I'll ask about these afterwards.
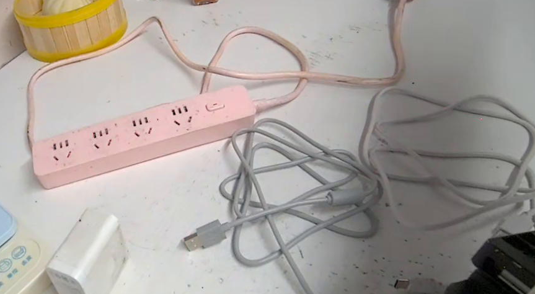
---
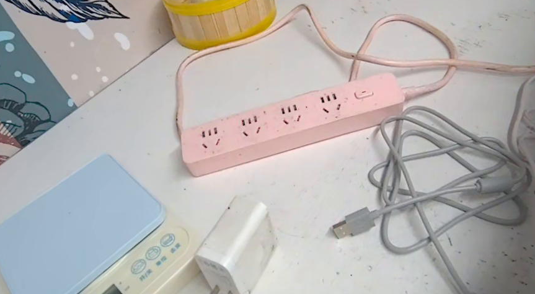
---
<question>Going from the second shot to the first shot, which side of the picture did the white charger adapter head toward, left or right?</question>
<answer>Left.</answer>
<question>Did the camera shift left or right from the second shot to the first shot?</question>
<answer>Right.</answer>
